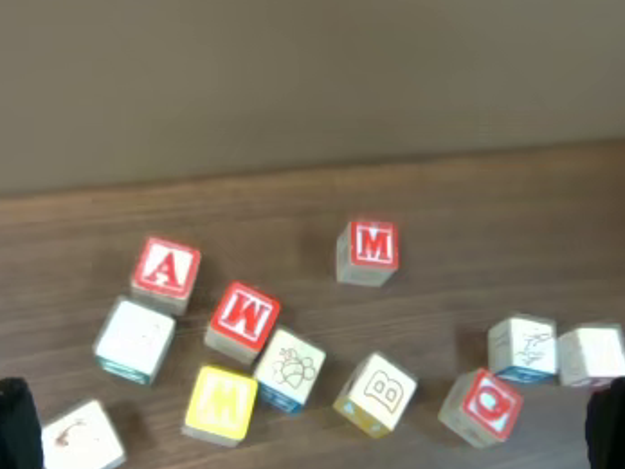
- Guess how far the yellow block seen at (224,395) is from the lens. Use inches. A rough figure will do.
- Roughly 11 in from the viewpoint.
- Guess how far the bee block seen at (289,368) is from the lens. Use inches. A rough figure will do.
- Roughly 12 in from the viewpoint.
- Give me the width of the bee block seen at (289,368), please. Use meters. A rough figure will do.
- The bee block seen at (289,368): about 0.03 m.
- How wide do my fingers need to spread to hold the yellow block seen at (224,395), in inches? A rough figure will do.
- Probably around 1 in.
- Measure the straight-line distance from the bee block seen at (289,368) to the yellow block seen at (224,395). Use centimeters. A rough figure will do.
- Around 4 cm, point to point.
